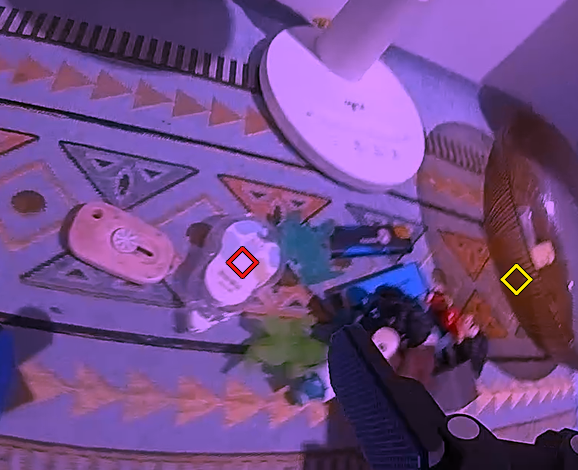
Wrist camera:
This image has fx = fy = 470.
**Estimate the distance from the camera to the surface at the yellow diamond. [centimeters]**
34.1

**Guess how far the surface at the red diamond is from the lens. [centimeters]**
26.1

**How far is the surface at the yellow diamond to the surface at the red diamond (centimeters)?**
22.4

